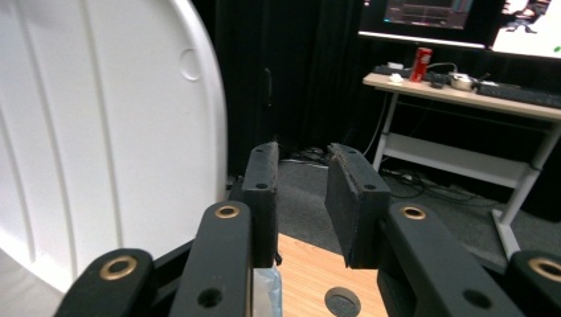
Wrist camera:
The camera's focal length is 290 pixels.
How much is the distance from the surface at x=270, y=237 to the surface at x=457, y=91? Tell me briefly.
Somewhere around 136 cm.

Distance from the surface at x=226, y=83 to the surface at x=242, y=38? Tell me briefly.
Approximately 24 cm.

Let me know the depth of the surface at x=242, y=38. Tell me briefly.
It's about 135 cm away.

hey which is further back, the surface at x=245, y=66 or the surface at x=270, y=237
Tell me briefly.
The surface at x=245, y=66.

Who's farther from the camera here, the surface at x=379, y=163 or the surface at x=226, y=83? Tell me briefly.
the surface at x=379, y=163

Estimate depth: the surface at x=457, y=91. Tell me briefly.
The camera is 118 cm from the surface at x=457, y=91.

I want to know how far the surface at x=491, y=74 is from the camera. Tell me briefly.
The surface at x=491, y=74 sits about 142 cm away.

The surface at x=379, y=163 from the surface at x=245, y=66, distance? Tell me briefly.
Estimated: 96 cm.

